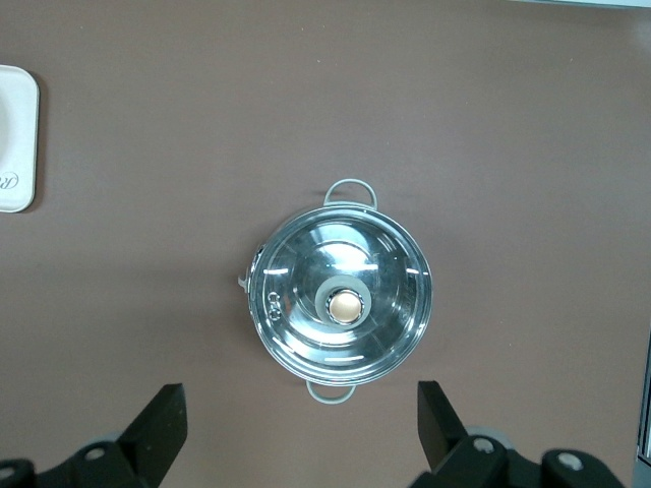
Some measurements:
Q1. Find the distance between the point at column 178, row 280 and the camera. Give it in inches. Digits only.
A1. 25.2

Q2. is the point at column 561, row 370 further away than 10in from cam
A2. yep

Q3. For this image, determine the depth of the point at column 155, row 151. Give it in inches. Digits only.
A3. 24.4

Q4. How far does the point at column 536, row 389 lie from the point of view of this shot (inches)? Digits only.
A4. 27.0

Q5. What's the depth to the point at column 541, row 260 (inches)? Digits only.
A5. 26.3

